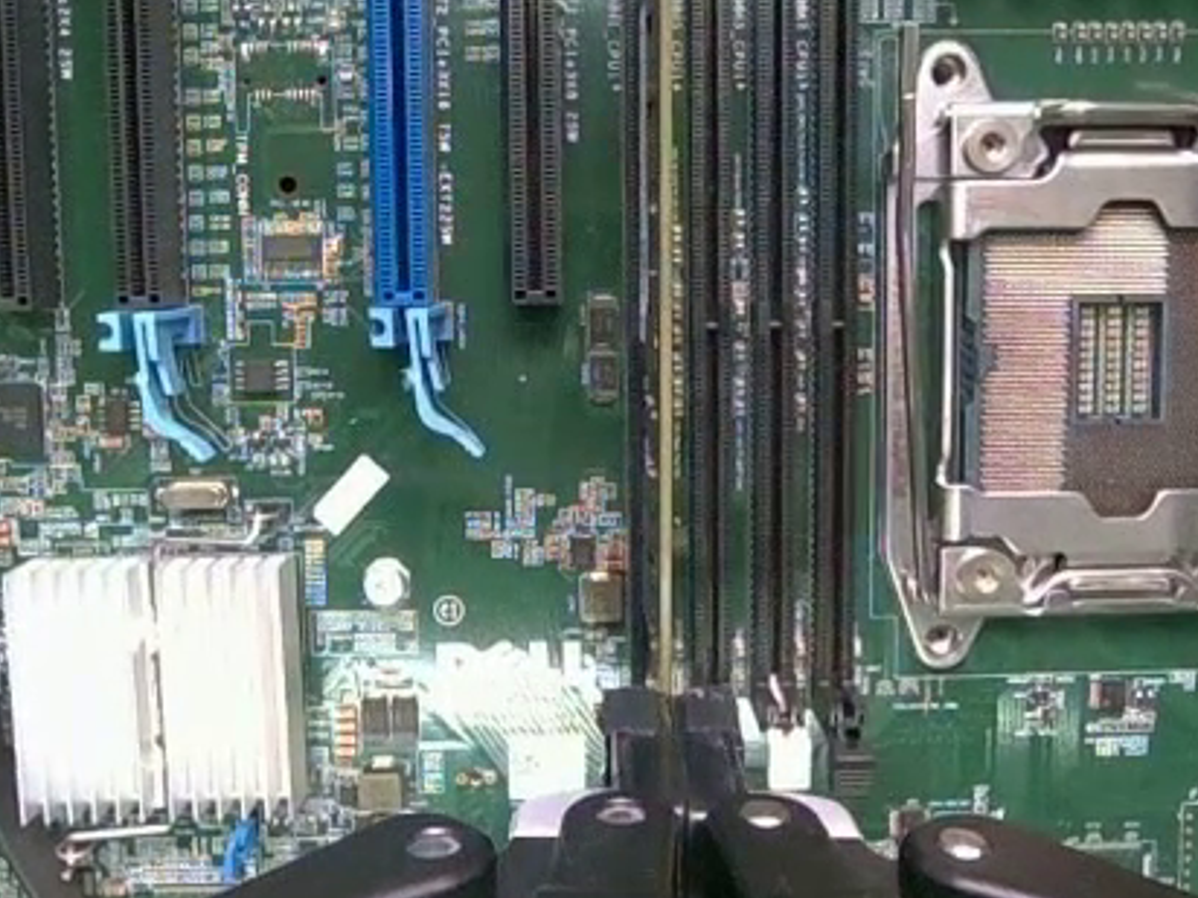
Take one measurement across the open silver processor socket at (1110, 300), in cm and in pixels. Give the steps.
True span ~ 8.4 cm
Edge pixels: (1109, 104), (1112, 613)
Span in the image = sqrt((1112 - 1109)**2 + (613 - 104)**2) = 509 px
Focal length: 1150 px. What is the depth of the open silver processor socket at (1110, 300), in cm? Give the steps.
Distance = focal length * true span / span in the image = 1150 * 8.4 / 509 = 19.0 cm
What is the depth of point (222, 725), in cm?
18.3
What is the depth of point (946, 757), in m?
0.196
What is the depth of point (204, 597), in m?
0.181
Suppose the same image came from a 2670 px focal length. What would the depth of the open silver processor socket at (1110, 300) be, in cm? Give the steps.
Distance = focal length * true span / span in the image = 2670 * 8.4 / 509 = 44.1 cm
